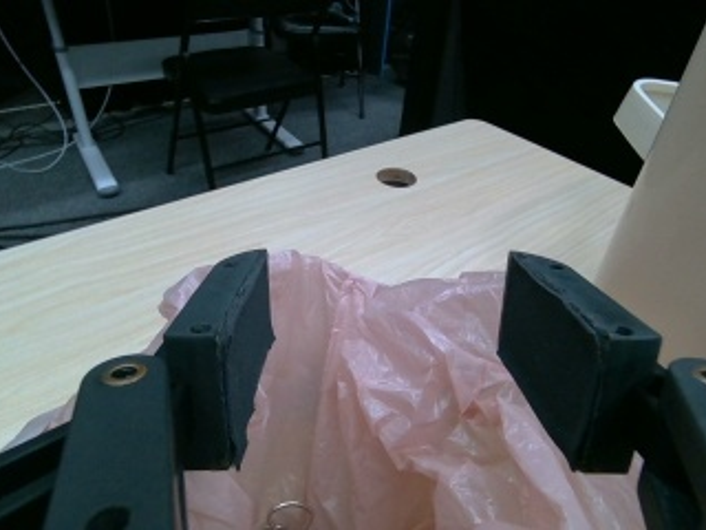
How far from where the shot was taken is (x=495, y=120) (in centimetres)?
163.5

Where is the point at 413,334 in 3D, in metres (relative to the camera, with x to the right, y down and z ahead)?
(0.027, 0.031, 0.216)

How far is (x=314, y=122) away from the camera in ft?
7.107

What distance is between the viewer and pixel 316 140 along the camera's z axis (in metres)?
2.011

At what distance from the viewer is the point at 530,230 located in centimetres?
52.2

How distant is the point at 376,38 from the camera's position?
2.406m

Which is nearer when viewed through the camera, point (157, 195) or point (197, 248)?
point (197, 248)

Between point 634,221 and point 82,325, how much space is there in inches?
14.65

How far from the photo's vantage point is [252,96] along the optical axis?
137.4cm

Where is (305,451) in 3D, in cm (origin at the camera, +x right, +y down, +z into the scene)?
(-2.6, 10.2, 26.1)

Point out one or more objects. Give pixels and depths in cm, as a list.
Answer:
- bag (398,363): 21.7 cm

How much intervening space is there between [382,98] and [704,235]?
2.493 m

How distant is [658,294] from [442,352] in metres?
0.087

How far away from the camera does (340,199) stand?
1.775 ft

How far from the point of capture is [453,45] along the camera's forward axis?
1601 mm

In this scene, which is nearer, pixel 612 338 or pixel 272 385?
pixel 612 338

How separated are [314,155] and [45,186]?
3.212ft

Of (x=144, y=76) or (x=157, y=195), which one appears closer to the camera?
(x=157, y=195)
